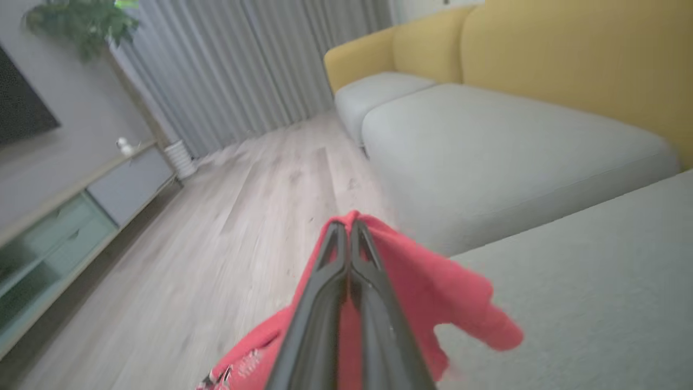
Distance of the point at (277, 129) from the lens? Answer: 348.1 cm
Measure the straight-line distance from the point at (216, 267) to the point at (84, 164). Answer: 168.5 cm
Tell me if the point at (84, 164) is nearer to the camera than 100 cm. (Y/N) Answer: N
